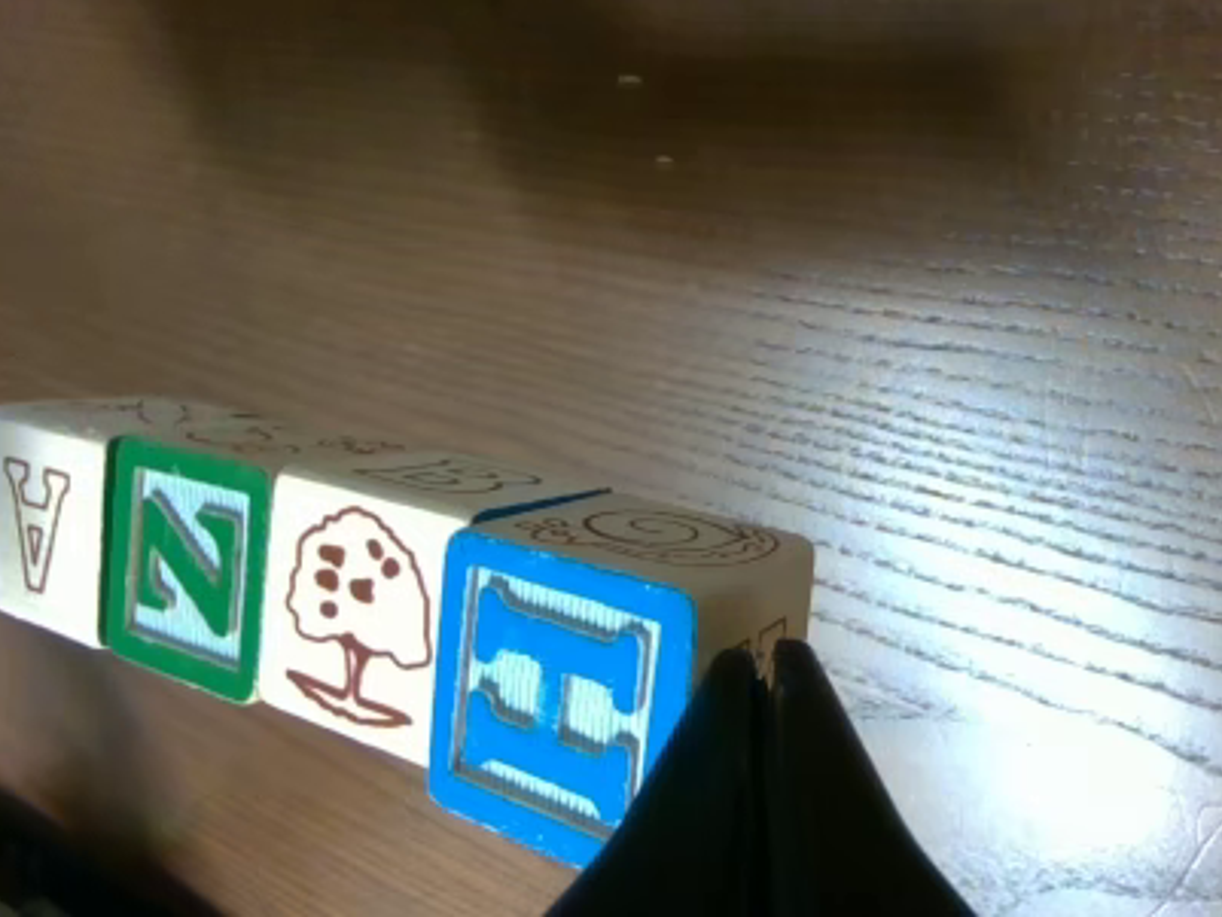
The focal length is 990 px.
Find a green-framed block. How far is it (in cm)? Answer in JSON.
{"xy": [187, 495], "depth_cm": 12.4}
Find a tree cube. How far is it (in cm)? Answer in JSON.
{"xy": [370, 510], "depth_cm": 11.0}
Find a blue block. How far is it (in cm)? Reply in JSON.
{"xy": [568, 632], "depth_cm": 9.8}
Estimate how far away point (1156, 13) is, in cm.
15.5
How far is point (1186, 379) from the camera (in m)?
0.168
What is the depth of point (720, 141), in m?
0.195
